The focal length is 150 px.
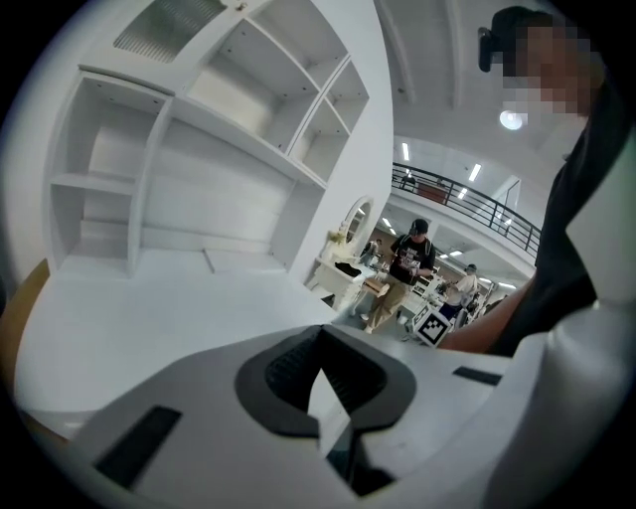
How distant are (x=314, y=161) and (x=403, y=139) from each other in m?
5.393

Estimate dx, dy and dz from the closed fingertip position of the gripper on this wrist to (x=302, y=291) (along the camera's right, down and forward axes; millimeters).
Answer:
(-84, 133, 607)

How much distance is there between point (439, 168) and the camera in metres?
3.723

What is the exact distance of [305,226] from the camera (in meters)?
0.783

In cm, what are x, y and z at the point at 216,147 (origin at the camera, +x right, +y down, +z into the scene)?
(-41.0, -42.7, 46.0)

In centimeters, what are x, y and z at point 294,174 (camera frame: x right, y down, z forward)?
(-11.5, -38.6, 67.8)

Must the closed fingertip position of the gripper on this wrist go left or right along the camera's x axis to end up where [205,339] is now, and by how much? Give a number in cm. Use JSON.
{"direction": "left", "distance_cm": 27.6}

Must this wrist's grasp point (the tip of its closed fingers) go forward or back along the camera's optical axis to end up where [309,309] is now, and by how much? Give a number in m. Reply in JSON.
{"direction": "forward", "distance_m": 0.495}

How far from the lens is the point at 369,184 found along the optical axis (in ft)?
5.119

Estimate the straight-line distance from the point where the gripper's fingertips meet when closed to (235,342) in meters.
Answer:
0.345

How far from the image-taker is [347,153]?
1031mm

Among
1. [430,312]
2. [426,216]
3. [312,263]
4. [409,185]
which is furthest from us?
[409,185]

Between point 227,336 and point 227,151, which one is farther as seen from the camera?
point 227,151

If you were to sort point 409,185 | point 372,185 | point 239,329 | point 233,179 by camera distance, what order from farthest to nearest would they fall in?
point 409,185 → point 372,185 → point 233,179 → point 239,329

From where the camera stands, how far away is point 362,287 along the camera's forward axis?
1.715 m

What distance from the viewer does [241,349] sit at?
69mm

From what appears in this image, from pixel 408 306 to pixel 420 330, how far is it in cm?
495.9

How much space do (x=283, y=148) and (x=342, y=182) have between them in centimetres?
80.0

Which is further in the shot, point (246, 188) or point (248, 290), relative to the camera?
point (246, 188)

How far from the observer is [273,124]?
530 millimetres

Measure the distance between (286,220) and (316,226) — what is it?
388 millimetres

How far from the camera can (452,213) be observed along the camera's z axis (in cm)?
308.7

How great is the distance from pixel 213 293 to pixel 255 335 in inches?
8.04

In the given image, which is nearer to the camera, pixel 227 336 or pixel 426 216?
pixel 227 336

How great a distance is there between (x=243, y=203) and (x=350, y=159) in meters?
0.914

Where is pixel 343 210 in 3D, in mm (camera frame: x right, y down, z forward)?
(242, -419, 1410)

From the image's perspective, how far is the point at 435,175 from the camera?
3567mm
